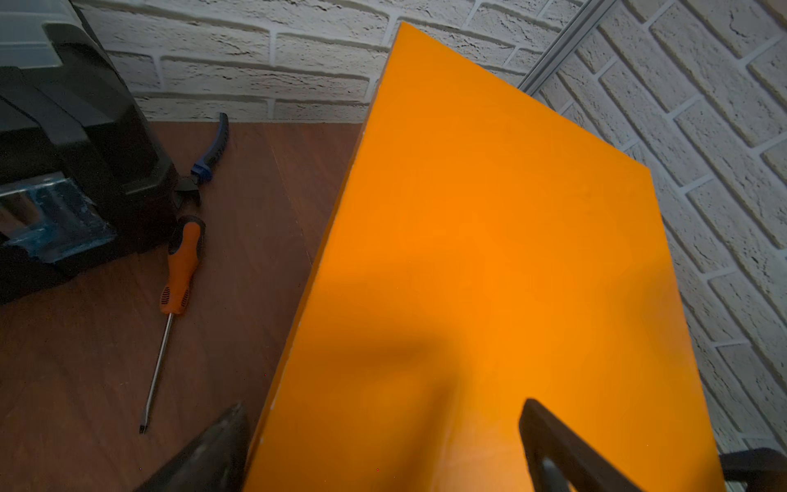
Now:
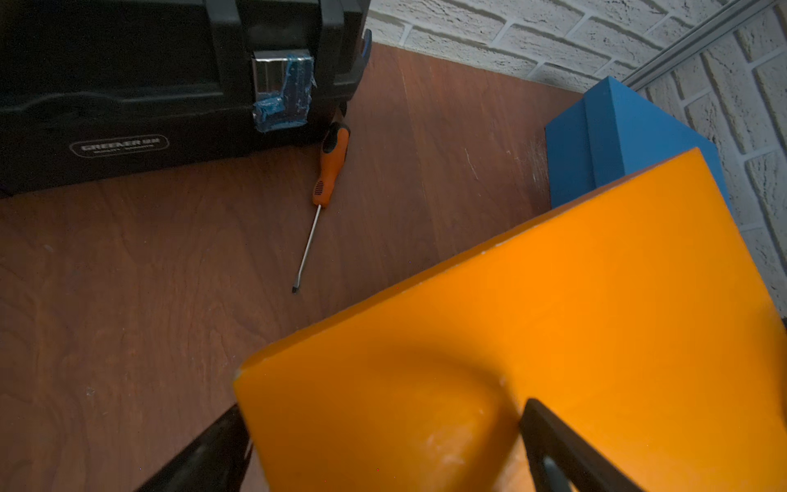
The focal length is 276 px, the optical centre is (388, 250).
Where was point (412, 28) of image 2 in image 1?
[276, 102]
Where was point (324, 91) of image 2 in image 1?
[117, 203]
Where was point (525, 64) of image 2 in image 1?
hidden
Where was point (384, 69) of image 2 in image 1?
[249, 146]
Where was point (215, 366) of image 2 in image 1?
out of view
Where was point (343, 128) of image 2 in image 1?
[191, 222]
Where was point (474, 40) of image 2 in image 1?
[345, 100]
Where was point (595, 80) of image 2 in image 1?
hidden
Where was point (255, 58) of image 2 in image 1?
out of view
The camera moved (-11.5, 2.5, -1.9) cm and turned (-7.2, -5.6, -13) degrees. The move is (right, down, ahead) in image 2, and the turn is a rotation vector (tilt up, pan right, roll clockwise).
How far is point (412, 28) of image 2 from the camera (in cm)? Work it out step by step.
Same point in image 1: (276, 102)
Lens distortion: small, but non-square pixels can throw off triangulation
Depth by eye ≈ 43.8 cm
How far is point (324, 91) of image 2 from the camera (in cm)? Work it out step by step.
Same point in image 1: (117, 203)
Lens distortion: small, but non-square pixels can throw off triangulation
Depth by eye ≈ 23.8 cm
